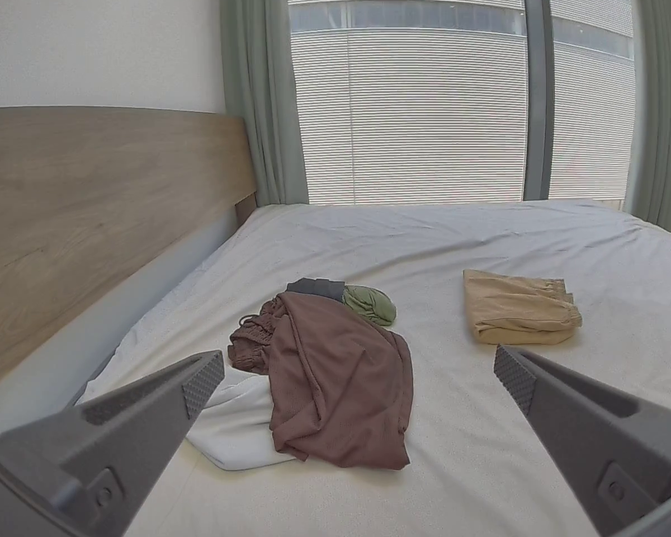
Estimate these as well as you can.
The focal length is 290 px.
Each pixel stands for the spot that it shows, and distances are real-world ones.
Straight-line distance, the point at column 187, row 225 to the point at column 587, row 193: eighty-four inches.
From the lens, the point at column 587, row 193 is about fifty-four inches away.
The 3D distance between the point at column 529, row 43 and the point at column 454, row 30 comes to eighteen inches.
